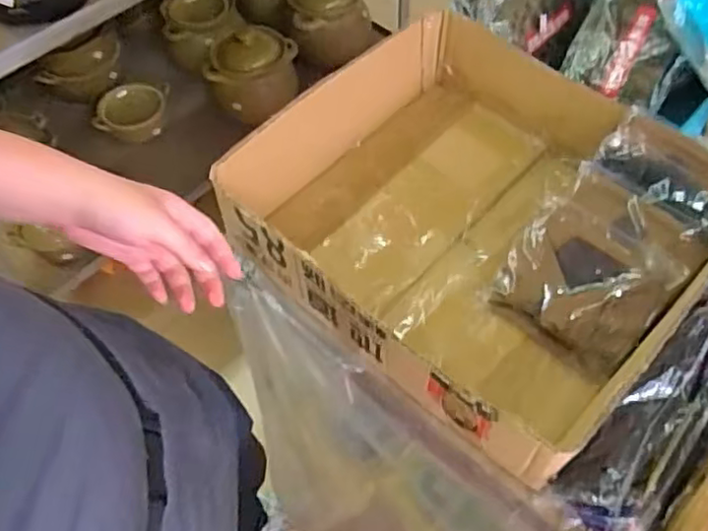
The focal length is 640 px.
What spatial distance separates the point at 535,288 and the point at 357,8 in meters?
1.286

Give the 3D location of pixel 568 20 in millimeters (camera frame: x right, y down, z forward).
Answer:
(338, -386, 985)

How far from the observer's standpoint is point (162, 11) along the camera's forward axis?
5.868 feet

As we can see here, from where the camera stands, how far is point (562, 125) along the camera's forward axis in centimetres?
85.5

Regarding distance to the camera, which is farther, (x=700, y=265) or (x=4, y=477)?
(x=700, y=265)

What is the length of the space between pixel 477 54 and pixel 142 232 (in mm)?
597

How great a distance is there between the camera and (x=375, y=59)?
2.699 ft

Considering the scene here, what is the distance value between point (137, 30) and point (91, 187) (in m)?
1.559

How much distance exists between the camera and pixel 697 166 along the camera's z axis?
28.87 inches

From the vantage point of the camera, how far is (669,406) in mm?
612

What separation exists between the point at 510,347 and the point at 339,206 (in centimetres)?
29.2

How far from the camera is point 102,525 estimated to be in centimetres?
30.7

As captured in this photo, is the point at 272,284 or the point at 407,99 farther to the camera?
the point at 407,99

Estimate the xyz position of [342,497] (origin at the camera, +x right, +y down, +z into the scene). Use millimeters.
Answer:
(-20, 411, 1145)

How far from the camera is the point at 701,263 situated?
0.699 metres

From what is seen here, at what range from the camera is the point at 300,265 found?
696 millimetres

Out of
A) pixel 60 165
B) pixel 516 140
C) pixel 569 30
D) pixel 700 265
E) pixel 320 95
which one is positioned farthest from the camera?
pixel 569 30

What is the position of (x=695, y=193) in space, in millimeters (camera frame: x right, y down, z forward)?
(399, -84, 725)

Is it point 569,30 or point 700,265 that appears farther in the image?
point 569,30

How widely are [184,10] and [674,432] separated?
1.775 m

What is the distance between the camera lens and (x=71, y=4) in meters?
1.095

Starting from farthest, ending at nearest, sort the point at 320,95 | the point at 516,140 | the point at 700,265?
the point at 516,140 → the point at 320,95 → the point at 700,265

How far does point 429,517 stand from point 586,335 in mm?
557
